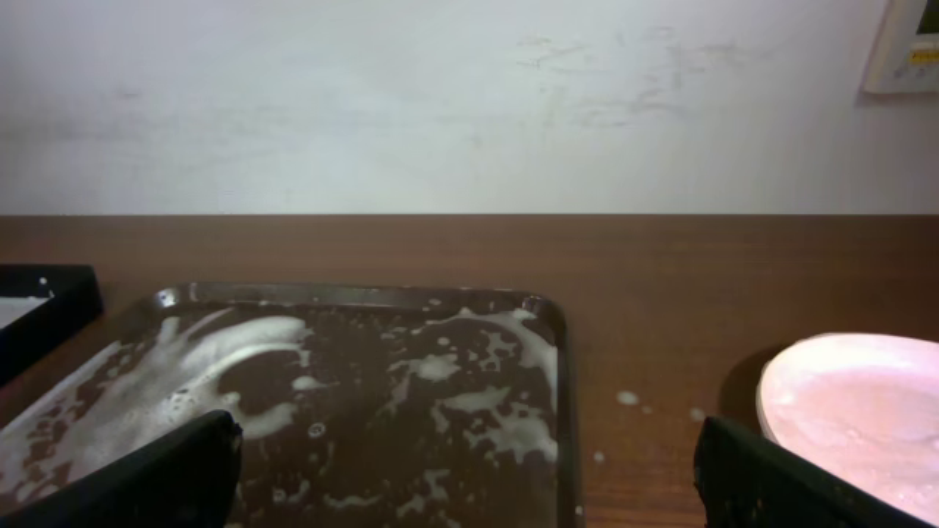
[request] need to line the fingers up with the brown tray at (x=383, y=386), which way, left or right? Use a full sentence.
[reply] For alignment with the brown tray, the direction of travel is left.
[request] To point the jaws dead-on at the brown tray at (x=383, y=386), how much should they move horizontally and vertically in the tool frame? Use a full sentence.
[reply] To line the gripper up with the brown tray at (x=383, y=386) in its own frame, it should move 0.062 m to the left and 0.158 m down.
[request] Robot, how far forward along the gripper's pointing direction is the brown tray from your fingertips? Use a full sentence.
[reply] Along the gripper's pointing direction, the brown tray lies ahead of the fingertips by 0.210 m.
